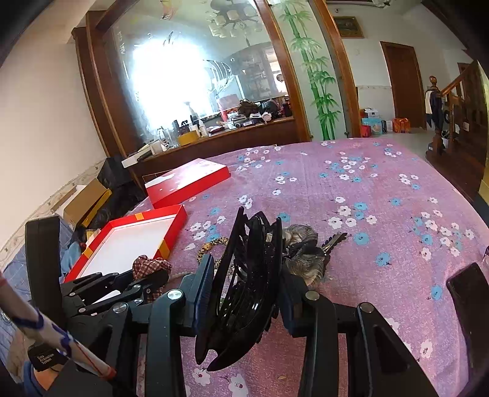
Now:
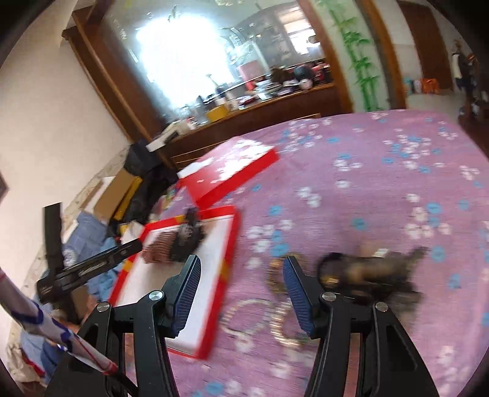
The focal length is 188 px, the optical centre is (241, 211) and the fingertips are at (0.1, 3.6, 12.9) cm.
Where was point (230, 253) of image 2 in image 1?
[173, 241]
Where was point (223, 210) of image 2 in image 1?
[173, 209]
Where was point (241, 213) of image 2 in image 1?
[188, 214]
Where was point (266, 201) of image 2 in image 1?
[210, 205]
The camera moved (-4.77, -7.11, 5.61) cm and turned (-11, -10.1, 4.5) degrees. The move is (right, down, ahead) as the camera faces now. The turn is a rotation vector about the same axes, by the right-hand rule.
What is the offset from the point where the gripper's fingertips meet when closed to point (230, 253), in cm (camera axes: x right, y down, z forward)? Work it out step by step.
Match in image 1: (173, 241)
Lens distortion: small
Without the rotation = (173, 241) rotated by (11, 10.1, -4.5) degrees = (210, 208)
Shift in y = 208 - 253 = -45 px
Pixels from centre = 208 - 211 = -3 px
Depth = (focal length * move down - pixels from centre * move ahead) / shift = (188 * (-7.11) - (-3) * 5.61) / (-45) = (-1336.68 - (-16.83)) / (-45) = -1319.85 / (-45) = 29.3 cm
Right of the camera: about -1.7 cm
Down from the camera: about 6.7 cm
Offset = (right, down, depth) - fingertips = (-1.7, 6.7, 29.3) - (0.1, 3.6, 12.9) = (-1.8, 3.1, 16.4) cm
Between the fingers? no
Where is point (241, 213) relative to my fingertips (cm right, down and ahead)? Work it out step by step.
Match in image 1: (188, 214)
Lens distortion: small
Without the rotation = (188, 214) rotated by (11, 10.1, -4.5) degrees = (221, 181)
Shift in y = 181 - 213 = -32 px
Pixels from centre = 181 - 211 = -30 px
Depth = (focal length * move down - pixels from centre * move ahead) / shift = (188 * (-7.11) - (-30) * 5.61) / (-32) = (-1336.68 - (-168.3)) / (-32) = -1168.38 / (-32) = 36.5 cm
Right of the camera: about 0.0 cm
Down from the camera: about 0.6 cm
Offset = (right, down, depth) - fingertips = (0.0, 0.6, 36.5) - (0.1, 3.6, 12.9) = (-0.1, -3.0, 23.6) cm
Between the fingers? no
